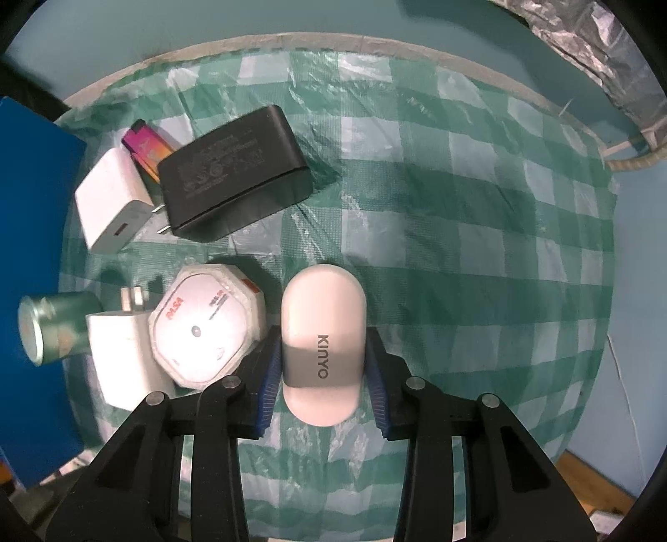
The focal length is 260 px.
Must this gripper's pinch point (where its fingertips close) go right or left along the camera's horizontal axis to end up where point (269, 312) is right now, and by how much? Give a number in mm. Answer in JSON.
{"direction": "left", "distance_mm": 29}

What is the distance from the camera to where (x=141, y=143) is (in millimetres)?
121

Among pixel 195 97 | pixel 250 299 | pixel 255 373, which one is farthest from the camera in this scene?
pixel 195 97

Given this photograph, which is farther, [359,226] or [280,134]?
[359,226]

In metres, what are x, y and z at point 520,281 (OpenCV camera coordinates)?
(0.125, 0.007, 0.127)

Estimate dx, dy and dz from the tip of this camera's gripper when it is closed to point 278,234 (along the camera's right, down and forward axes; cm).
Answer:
(-2.4, -5.5, 0.0)

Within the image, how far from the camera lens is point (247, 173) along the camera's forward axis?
0.299 ft

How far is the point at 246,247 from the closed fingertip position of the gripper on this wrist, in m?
0.063

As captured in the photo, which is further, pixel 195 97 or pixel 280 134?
pixel 195 97

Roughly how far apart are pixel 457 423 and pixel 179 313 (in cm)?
12.4

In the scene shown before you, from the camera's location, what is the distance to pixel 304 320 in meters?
0.104

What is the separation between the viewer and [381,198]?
0.130 m

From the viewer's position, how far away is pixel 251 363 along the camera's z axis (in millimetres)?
89

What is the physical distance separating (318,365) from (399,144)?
0.123 m

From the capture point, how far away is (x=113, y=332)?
10.1 cm

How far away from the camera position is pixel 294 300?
10.5 cm

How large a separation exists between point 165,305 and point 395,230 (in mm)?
123

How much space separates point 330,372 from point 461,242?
9.8 centimetres

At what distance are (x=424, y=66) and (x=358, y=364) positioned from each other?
19.2cm

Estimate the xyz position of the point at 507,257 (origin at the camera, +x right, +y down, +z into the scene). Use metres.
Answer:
(0.113, -0.008, 0.128)

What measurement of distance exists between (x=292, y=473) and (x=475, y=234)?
18.5 cm

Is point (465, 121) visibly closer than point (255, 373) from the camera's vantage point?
No

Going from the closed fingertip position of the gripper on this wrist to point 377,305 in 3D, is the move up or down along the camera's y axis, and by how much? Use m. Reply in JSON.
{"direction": "up", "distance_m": 0.018}

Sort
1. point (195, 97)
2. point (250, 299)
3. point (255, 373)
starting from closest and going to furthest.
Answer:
point (255, 373) < point (250, 299) < point (195, 97)

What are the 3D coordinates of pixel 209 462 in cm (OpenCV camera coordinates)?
(-2.7, 4.6, 4.4)

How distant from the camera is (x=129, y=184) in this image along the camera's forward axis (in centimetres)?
10.7

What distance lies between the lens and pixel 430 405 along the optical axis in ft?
0.213
